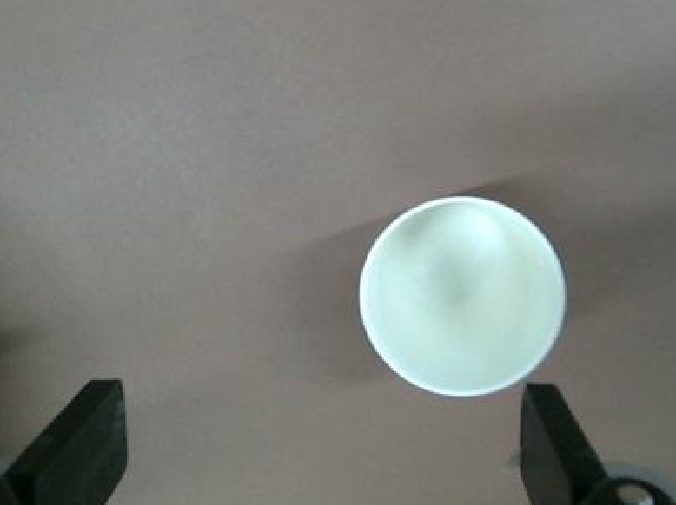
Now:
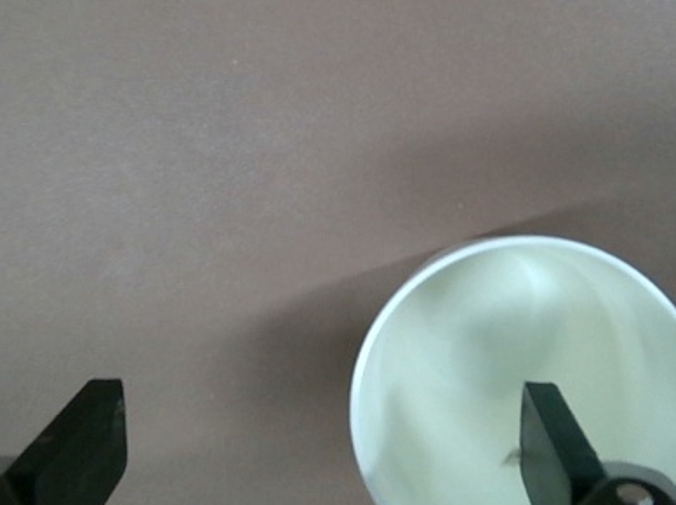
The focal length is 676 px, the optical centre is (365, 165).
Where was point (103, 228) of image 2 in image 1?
[190, 193]
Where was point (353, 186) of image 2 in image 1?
[362, 164]
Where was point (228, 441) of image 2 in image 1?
[278, 337]
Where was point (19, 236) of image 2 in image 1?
[133, 200]
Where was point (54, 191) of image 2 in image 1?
[156, 169]
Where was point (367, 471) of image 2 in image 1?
[371, 336]
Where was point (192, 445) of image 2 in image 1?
[254, 340]
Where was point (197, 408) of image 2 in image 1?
[257, 315]
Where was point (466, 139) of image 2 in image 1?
[439, 131]
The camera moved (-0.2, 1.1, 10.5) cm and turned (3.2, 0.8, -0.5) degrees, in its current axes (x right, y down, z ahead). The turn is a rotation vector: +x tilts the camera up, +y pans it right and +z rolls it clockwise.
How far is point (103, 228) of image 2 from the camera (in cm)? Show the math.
In image 1: (190, 193)
Lens distortion: small
Without the rotation = (190, 193) rotated by (-3.2, -0.8, 0.5) degrees = (179, 230)
Shift in x = 179 - 103 = 76 px
Pixels from centre = 179 - 365 = -186 px
Depth = (focal length * move right - pixels from centre * move ahead) / shift = (676 * (-0.2) - (-186) * 10.5) / 76 = (-135.2 - (-1953)) / 76 = 1817.8 / 76 = 23.9 cm
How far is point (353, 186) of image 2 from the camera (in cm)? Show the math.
In image 1: (362, 164)
Lens distortion: small
Without the rotation = (362, 164) rotated by (-3.2, -0.8, 0.5) degrees = (352, 202)
Shift in y = 202 - 186 = 16 px
Pixels from centre = 202 - 165 = 37 px
Depth = (focal length * move down - pixels from centre * move ahead) / shift = (676 * 1.1 - 37 * 10.5) / 16 = (743.6 - 388.5) / 16 = 355.1 / 16 = 22.2 cm
